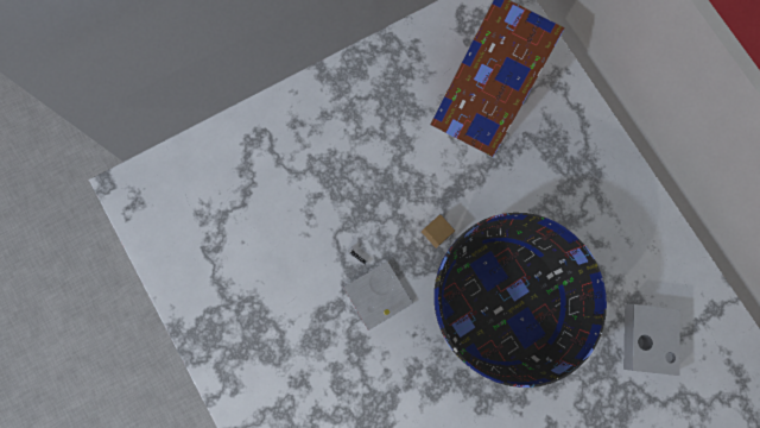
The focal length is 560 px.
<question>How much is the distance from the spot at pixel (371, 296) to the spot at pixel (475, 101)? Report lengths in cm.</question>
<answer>34</answer>
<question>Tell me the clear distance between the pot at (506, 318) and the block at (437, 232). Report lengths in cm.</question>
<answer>2</answer>
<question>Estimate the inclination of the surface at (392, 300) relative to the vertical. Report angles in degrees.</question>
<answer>89</answer>
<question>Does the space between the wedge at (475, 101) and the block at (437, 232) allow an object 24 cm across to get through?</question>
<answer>no</answer>
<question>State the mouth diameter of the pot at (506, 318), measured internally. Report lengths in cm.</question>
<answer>22</answer>
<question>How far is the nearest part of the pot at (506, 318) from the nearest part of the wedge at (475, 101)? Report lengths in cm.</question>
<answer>12</answer>
